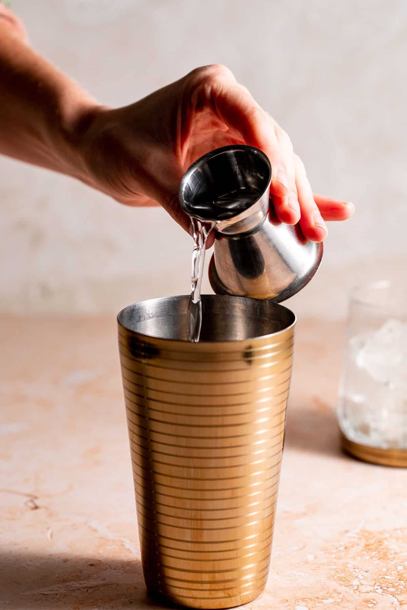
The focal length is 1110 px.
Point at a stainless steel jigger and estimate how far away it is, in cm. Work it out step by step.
Pixel: (247, 227)
Endpoints: (207, 154), (287, 298)
Span in the image = √((287 − 207)² + (298 − 154)²) = 165 px
Actual span ≈ 8.6 cm
Depth = focal length × actual span ÷ span in the image = 1110 × 8.6 ÷ 165 = 57.9 cm
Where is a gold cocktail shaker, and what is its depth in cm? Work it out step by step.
Pixel: (206, 442)
Endpoints: (206, 298), (206, 607)
Span in the image = 607 − 298 = 309 px
Actual span ≈ 14.9 cm
Depth = focal length × actual span ÷ span in the image = 1110 × 14.9 ÷ 309 = 53.5 cm
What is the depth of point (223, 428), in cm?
51.8
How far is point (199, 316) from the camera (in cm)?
57.1
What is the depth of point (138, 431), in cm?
53.7
